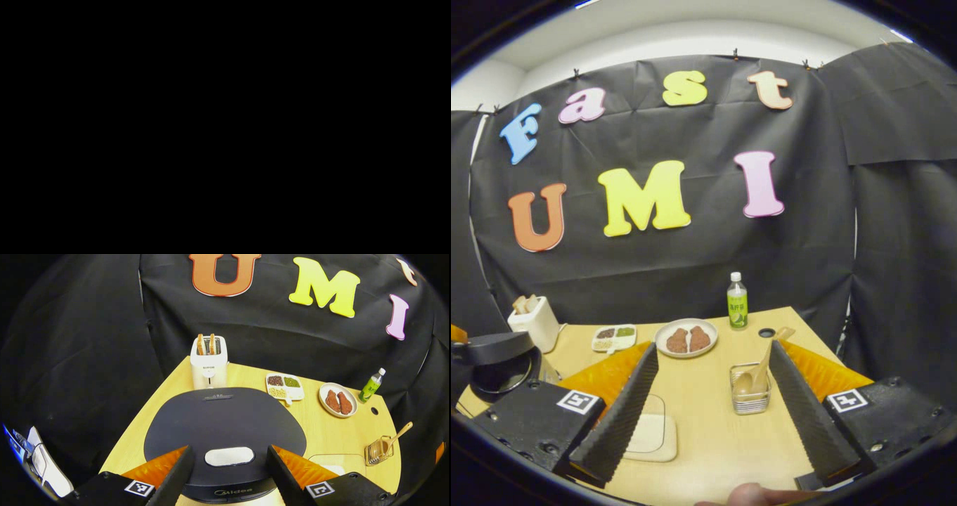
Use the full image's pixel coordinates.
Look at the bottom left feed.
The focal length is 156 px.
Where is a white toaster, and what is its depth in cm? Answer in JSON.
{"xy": [208, 367], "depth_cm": 44.1}
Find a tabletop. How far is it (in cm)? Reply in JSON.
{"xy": [339, 433], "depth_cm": 41.5}
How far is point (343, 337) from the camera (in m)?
0.59
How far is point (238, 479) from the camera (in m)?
0.12
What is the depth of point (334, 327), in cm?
57.5
